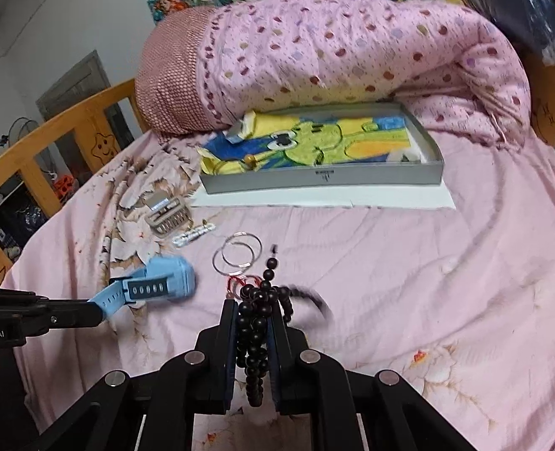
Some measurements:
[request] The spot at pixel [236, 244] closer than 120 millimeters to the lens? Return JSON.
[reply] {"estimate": false}
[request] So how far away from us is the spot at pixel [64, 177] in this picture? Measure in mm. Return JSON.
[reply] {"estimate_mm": 1666}
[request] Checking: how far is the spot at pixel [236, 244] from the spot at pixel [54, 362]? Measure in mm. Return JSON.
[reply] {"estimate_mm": 260}
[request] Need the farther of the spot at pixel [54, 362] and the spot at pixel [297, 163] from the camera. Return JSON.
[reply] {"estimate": "spot at pixel [297, 163]"}
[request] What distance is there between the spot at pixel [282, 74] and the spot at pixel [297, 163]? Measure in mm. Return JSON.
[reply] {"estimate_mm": 183}
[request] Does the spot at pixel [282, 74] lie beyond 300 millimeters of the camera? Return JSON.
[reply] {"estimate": true}
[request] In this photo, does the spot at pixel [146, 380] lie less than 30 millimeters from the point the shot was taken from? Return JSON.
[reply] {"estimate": false}
